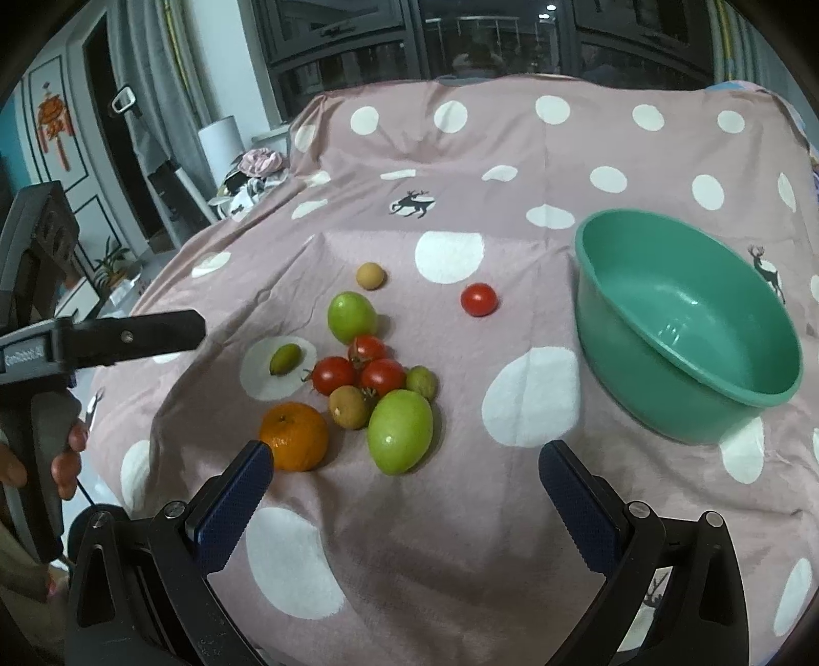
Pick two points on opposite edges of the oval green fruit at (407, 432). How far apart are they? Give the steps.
True span ≈ 3.5 cm
Edge pixels: (367, 432), (432, 432)
Apparent span = 432 − 367 = 65 px
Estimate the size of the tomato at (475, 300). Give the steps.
True span ≈ 2.9 cm
Edge pixels: (462, 305), (496, 294)
Apparent span = √((496 − 462)² + (305 − 294)²) = 36 px
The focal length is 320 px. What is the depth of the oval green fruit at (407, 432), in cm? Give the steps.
Depth = focal length × true span ÷ apparent span = 320 × 3.5 ÷ 65 = 17.2 cm
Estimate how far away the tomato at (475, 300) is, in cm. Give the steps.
Depth = focal length × true span ÷ apparent span = 320 × 2.9 ÷ 36 = 25.8 cm
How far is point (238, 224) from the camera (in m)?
0.483
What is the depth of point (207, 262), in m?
0.428
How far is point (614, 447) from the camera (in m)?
0.149
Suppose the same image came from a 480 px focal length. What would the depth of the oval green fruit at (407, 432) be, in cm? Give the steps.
Depth = focal length × true span ÷ apparent span = 480 × 3.5 ÷ 65 = 25.8 cm
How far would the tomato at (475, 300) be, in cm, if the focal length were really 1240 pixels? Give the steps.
Depth = focal length × true span ÷ apparent span = 1240 × 2.9 ÷ 36 = 99.9 cm
